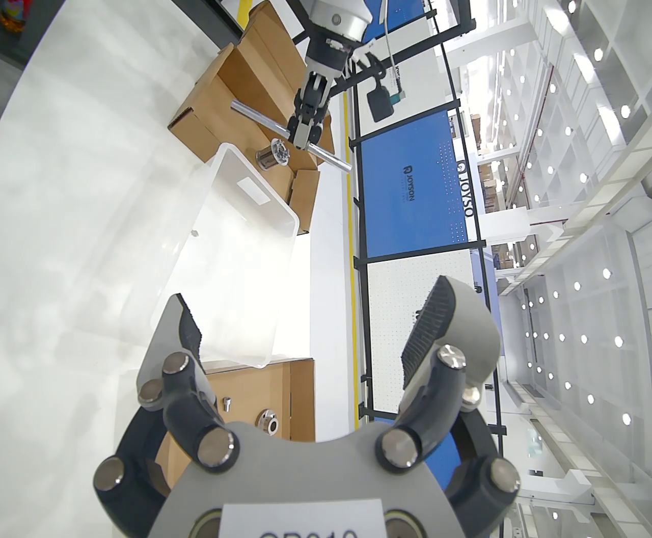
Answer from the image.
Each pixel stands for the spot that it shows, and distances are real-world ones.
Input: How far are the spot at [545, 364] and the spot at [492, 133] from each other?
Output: 4.37 m.
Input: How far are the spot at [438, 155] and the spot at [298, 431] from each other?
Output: 2.16 m.
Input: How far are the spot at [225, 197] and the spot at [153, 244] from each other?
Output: 0.16 m.
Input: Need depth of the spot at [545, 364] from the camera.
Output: 4.20 m.
